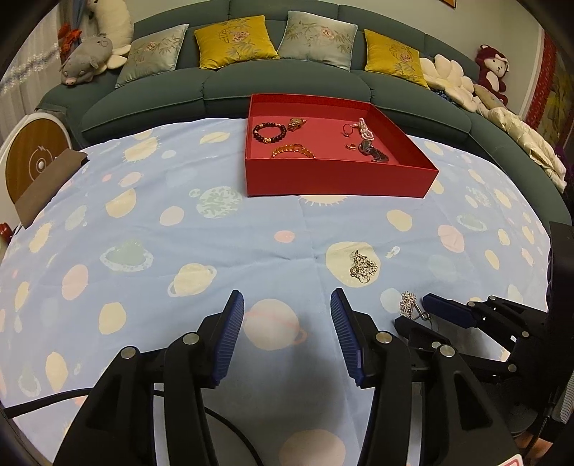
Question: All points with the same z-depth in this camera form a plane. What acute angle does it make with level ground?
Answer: 39 degrees

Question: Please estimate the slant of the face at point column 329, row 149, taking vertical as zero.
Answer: 89 degrees

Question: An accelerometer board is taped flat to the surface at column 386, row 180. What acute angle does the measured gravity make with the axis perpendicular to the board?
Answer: 89 degrees

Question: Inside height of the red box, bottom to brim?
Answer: 4.8 cm

